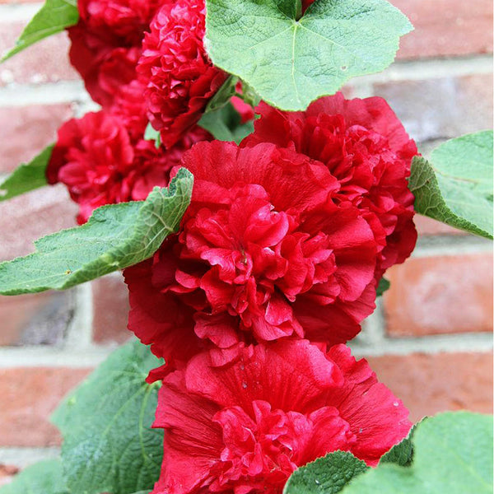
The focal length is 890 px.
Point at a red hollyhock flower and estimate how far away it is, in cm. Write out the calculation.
Location: (271, 417)
Opposite edges: (165, 436), (394, 397)
Apparent span = √((394 − 165)² + (436 − 397)²) = 232 px
Physical span ≈ 8.6 cm
Distance = focal length × physical span / apparent span = 890 × 8.6 / 232 = 33.0 cm
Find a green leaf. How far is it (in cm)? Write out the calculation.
Location: (226, 124)
Opposite edges: (202, 118), (252, 132)
Apparent span = √((252 − 202)² + (132 − 118)²) = 52 px
Physical span ≈ 2.5 cm
Distance = focal length × physical span / apparent span = 890 × 2.5 / 52 = 42.8 cm
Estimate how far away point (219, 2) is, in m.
0.341
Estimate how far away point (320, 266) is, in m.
0.335
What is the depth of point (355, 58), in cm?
33.5
